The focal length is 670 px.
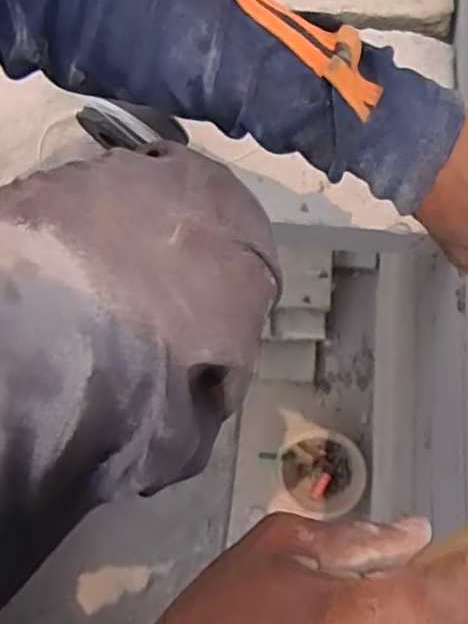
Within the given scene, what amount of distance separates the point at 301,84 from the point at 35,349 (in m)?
0.167

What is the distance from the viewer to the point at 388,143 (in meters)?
0.307

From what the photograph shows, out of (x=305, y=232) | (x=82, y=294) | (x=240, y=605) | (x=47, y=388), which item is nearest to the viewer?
(x=240, y=605)

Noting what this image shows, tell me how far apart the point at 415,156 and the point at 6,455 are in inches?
9.83

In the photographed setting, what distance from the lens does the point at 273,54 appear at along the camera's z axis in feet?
1.009

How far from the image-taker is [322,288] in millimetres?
2545

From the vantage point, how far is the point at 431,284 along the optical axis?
0.746m

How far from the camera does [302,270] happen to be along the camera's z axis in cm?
254.6

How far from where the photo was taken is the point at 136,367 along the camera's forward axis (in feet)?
0.981

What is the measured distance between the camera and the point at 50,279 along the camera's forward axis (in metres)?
0.294

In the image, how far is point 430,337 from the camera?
0.765 metres

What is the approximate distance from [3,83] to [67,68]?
1.154 feet

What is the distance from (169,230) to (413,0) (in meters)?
0.460

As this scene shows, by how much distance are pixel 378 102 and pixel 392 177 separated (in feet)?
0.121

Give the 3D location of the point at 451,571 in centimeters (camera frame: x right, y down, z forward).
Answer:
(7.4, 8.6, 23.4)

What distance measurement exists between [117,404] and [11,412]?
0.170ft

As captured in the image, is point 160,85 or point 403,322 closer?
point 160,85

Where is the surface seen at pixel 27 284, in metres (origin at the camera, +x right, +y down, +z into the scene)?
(-0.085, -0.014, 0.299)

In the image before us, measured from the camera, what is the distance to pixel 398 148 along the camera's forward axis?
1.007 feet

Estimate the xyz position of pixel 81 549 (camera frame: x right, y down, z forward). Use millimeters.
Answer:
(-136, 214, 696)

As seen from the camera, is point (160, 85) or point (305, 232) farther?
point (305, 232)

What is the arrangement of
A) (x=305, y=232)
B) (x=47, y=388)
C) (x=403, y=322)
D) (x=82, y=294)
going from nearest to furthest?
(x=82, y=294) < (x=47, y=388) < (x=305, y=232) < (x=403, y=322)

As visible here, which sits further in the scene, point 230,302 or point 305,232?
point 305,232
